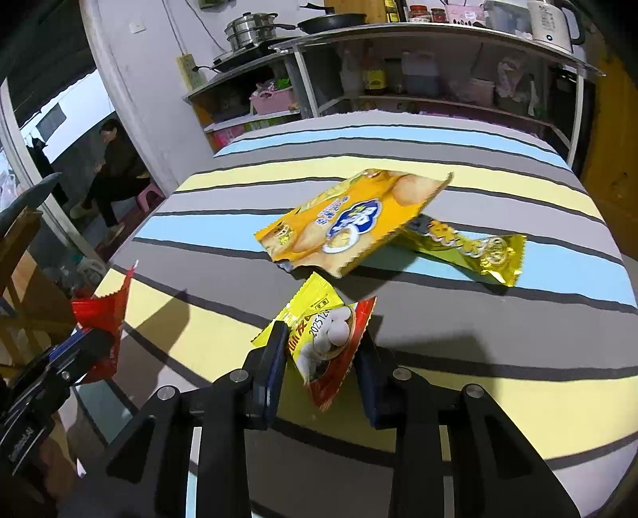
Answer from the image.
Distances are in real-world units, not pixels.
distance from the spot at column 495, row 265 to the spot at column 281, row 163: 25.8 cm
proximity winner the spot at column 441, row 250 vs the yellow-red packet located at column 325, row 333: the yellow-red packet located at column 325, row 333
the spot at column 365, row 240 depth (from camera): 11.5 cm
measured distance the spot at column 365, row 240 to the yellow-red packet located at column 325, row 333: 4.7 cm
